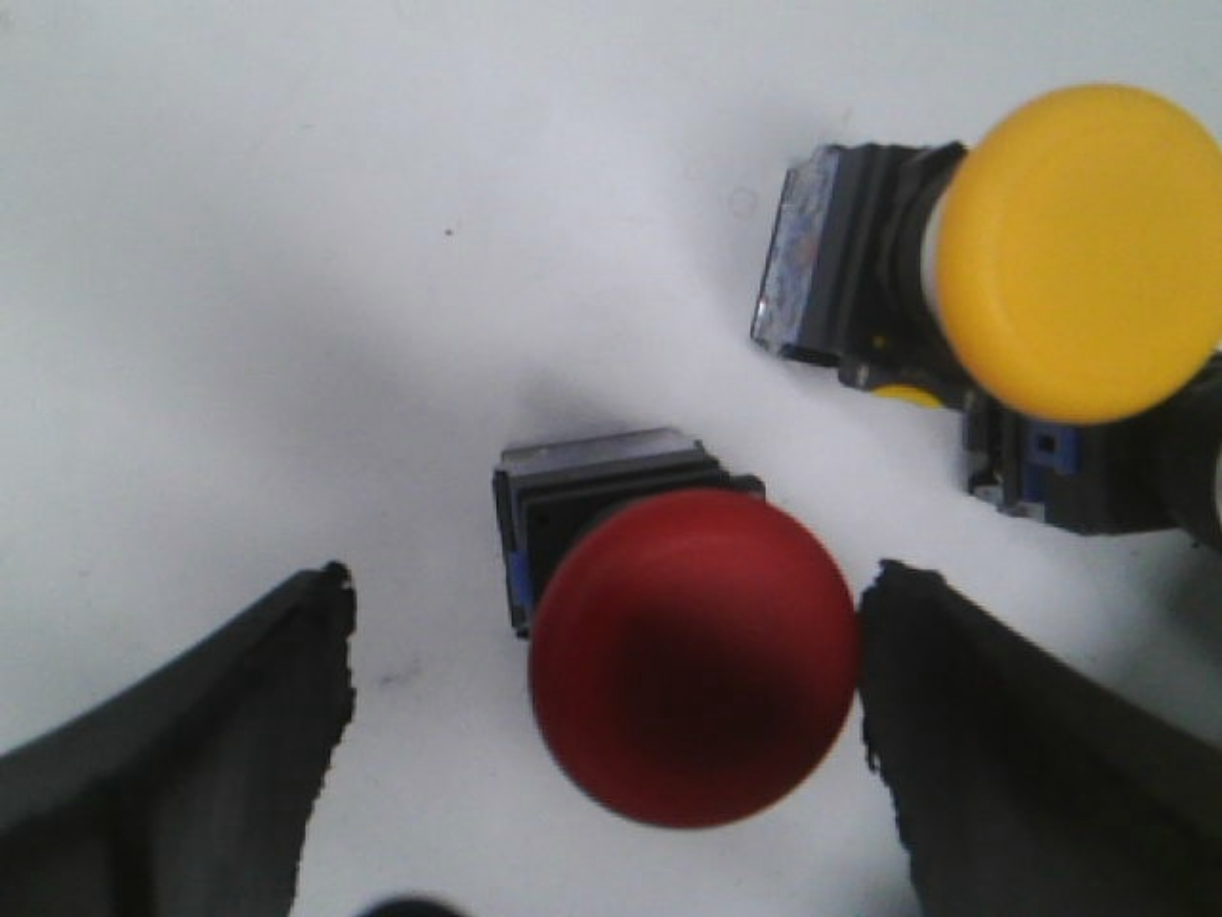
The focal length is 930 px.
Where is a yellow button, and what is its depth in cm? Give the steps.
Location: (1079, 234)
Opposite edges: (1077, 86), (1077, 423)
Span in pixels = 423 - 86 = 337 px
Actual span ≈ 3.9 cm
Distance = focal length × actual span / span in pixels = 930 × 3.9 / 337 = 10.8 cm
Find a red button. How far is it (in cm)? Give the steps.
Location: (694, 644)
Opposite edges: (694, 490), (694, 826)
Span in pixels = 826 - 490 = 336 px
Actual span ≈ 3.9 cm
Distance = focal length × actual span / span in pixels = 930 × 3.9 / 336 = 10.8 cm
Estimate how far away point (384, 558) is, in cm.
17.4
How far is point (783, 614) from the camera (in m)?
0.11
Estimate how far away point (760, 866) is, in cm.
19.4
